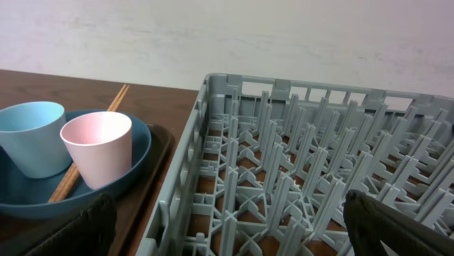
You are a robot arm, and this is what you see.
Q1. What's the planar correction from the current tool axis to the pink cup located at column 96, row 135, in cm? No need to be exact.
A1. 17 centimeters left, then 7 centimeters down

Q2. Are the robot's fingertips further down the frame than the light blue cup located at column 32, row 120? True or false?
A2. true

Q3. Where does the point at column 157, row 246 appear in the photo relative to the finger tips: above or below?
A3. below

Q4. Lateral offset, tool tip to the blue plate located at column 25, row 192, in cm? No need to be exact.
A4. 25 centimeters left

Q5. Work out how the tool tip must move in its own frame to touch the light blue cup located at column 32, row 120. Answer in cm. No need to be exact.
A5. 26 centimeters left, then 5 centimeters down, then 21 centimeters forward

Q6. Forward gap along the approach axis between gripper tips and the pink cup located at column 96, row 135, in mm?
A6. about 200 millimeters

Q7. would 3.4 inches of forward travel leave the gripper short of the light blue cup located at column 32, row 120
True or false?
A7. true

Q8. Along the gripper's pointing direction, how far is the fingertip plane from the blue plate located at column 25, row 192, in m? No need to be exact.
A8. about 0.15 meters

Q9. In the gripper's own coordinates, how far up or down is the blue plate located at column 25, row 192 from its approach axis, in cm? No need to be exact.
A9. 12 centimeters down

